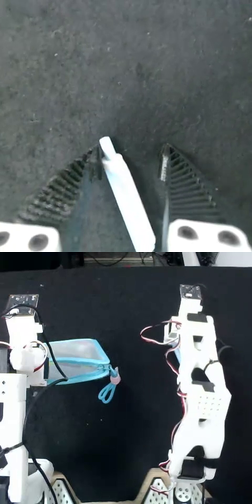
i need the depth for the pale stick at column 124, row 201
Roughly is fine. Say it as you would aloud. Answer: twelve centimetres
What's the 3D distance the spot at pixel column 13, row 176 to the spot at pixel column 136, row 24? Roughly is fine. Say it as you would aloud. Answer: ten centimetres
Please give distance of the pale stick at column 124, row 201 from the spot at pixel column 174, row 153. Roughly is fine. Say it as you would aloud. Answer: four centimetres
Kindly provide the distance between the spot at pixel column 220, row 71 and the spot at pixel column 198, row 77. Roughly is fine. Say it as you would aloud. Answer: one centimetre
